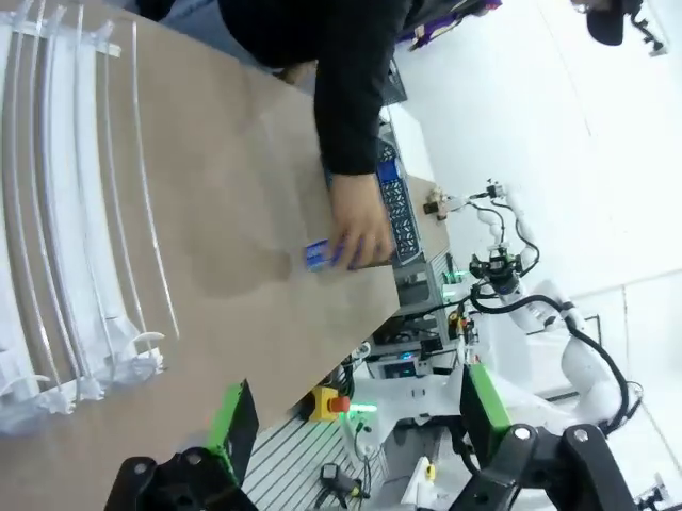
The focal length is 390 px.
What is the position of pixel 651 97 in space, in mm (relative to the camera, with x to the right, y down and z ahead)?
(3039, -1612, 2658)

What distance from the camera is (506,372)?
218.4 centimetres

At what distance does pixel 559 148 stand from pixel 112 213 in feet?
12.37

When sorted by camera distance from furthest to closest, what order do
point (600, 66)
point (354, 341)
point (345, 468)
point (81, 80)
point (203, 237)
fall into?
point (600, 66), point (345, 468), point (354, 341), point (203, 237), point (81, 80)

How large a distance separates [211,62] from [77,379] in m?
0.50

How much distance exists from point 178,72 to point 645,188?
3960 millimetres

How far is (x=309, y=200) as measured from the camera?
0.76m

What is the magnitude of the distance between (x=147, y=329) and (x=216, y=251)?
0.507 ft

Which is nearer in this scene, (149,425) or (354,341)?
(149,425)

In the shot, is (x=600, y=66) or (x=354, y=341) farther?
(x=600, y=66)

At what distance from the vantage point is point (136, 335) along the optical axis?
341 mm

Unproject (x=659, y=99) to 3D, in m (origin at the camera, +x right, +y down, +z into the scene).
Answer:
(3.122, -1.596, 2.624)

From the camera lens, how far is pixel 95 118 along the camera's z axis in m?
0.34

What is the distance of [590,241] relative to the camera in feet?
10.39

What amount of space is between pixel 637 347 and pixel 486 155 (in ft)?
8.27

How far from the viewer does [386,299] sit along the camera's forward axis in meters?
1.06

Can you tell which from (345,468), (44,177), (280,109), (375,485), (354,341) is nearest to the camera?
(44,177)

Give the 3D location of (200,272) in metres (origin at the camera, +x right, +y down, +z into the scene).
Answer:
(-0.173, 0.012, 0.457)

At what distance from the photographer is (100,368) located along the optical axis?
29.5cm

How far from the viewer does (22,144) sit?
25.3 centimetres

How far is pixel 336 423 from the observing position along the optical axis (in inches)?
37.13

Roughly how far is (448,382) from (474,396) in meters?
0.88

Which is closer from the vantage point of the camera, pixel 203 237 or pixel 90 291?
pixel 90 291
